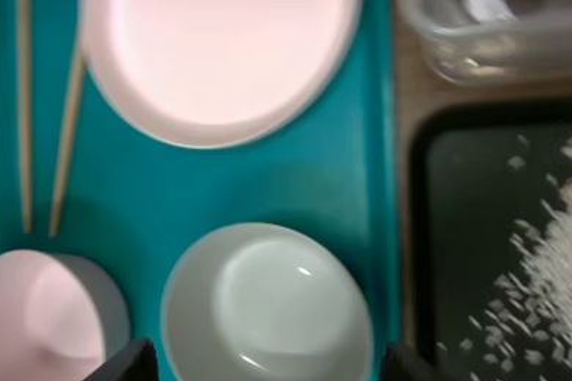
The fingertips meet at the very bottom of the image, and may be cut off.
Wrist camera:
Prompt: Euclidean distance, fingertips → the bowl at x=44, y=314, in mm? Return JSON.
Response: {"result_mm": 315}

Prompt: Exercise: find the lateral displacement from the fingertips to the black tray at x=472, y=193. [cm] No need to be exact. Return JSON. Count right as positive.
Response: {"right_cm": 11}

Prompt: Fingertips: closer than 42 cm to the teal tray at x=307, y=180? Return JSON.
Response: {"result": true}

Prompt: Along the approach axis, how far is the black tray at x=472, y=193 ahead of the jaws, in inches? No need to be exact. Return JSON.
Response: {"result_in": 7}

